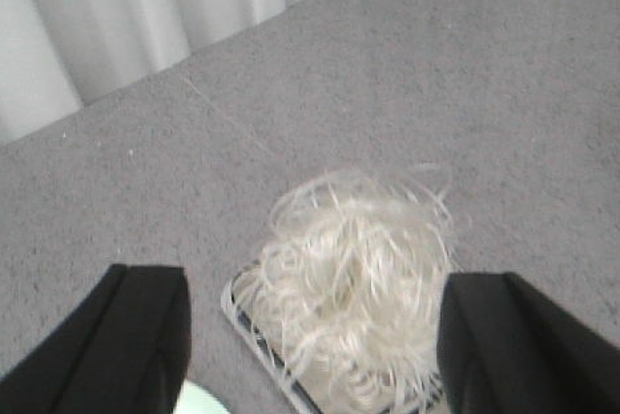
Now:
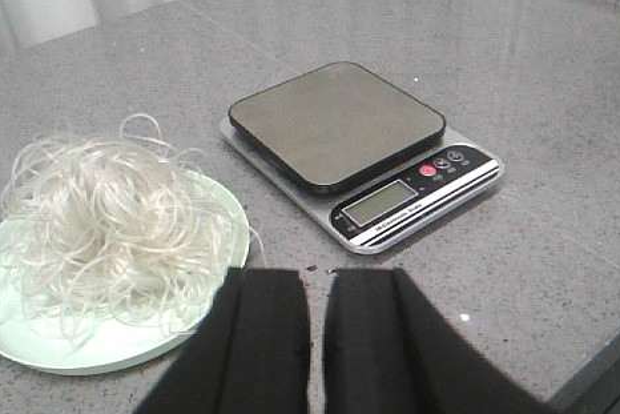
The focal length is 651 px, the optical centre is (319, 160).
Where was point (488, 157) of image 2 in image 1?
hidden
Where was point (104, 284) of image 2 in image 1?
out of view
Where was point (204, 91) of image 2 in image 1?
[202, 221]
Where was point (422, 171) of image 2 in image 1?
hidden
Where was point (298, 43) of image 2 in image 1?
[311, 139]
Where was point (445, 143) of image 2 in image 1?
hidden
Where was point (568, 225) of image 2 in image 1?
out of view
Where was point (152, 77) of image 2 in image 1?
[142, 198]
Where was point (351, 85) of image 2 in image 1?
hidden
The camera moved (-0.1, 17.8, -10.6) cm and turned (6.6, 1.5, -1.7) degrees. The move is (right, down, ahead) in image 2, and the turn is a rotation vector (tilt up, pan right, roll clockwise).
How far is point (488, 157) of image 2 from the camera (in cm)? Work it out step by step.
In image 1: hidden, so can't triangulate
Depth ≈ 49.7 cm
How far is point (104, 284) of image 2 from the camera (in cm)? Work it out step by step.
In image 1: out of view, so can't triangulate
Depth ≈ 40.0 cm
